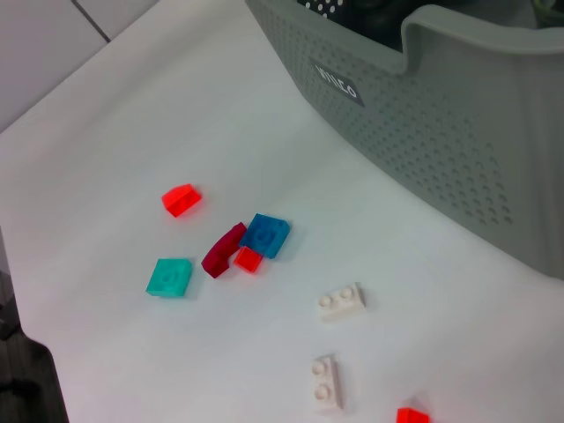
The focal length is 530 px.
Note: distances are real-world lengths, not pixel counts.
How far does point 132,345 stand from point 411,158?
0.276 meters

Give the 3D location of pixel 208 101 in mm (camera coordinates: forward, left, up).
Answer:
(589, 87, 124)

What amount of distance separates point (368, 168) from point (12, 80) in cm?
57.8

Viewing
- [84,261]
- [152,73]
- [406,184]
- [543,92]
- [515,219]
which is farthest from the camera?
[152,73]

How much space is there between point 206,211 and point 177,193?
0.034 m

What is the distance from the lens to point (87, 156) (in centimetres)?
64.3

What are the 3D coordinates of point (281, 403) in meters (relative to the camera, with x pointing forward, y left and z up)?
(0.356, 0.004, -0.126)

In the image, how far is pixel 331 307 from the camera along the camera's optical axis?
0.370 metres

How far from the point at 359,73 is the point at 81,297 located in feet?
1.159

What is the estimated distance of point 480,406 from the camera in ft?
0.986

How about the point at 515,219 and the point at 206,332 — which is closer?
the point at 515,219

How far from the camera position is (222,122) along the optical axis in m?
0.555

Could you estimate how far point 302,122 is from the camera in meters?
0.498

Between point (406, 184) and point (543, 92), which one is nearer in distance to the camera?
point (543, 92)

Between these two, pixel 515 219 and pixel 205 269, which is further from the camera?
pixel 205 269

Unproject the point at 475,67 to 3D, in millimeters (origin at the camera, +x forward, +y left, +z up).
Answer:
(197, -69, 54)

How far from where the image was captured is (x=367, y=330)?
1.168 ft

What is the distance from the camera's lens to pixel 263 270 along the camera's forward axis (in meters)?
0.425

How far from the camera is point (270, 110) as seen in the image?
53.0cm

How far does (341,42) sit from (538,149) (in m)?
0.111

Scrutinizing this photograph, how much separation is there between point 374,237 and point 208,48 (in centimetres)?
37.3

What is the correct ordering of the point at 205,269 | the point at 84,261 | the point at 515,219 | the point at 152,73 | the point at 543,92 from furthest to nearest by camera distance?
the point at 152,73
the point at 84,261
the point at 205,269
the point at 515,219
the point at 543,92

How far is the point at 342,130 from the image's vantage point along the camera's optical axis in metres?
0.436
